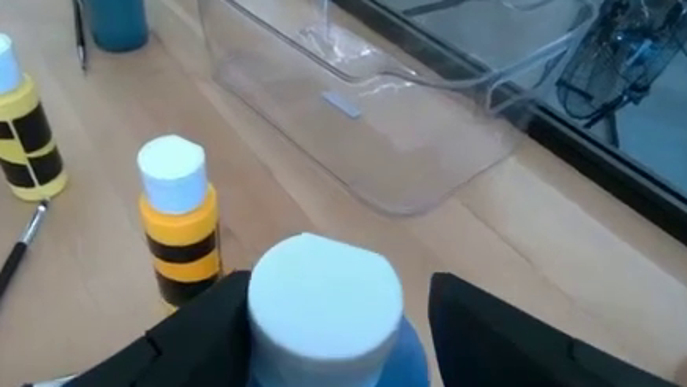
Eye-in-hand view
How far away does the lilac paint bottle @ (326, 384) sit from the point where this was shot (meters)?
0.086

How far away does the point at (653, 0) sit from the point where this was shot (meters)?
1.683

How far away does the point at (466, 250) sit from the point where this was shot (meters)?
0.316

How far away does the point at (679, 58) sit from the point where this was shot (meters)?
2.331

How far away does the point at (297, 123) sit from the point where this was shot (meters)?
0.369

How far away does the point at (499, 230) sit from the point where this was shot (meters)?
0.332

